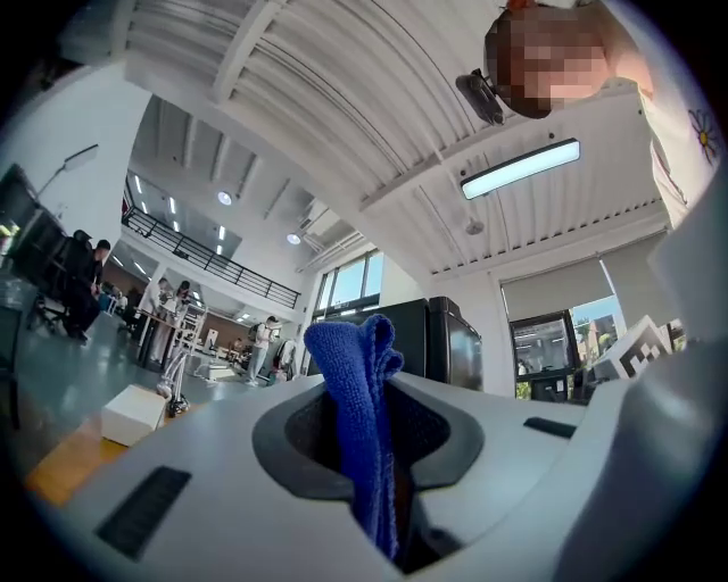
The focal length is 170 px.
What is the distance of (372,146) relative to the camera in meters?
1.392

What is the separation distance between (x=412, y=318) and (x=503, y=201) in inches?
93.77

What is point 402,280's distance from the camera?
12.759ft

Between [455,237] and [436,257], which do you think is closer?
[455,237]

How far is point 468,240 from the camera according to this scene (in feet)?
7.604

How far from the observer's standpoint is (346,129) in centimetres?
126.3

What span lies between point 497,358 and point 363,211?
9.193 feet

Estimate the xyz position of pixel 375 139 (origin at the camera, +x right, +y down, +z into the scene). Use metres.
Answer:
(0.123, -1.415, 1.326)

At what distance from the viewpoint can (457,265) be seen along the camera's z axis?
2899mm

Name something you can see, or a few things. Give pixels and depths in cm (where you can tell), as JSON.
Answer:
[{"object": "cloth", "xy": [355, 422], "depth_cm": 6.9}, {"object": "fridge", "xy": [438, 341], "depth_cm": 25.2}, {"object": "small white box", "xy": [127, 412]}]

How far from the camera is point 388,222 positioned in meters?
2.250

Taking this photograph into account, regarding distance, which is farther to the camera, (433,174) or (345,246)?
(345,246)

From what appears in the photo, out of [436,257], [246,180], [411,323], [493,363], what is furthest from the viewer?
[246,180]

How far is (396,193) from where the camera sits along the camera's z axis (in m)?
1.656

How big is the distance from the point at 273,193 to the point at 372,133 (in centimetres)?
576.3

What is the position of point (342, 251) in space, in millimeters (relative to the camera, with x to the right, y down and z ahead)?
(-727, -1330, 6150)

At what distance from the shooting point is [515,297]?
7.446 feet

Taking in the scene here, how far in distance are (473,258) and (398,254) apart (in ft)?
4.631
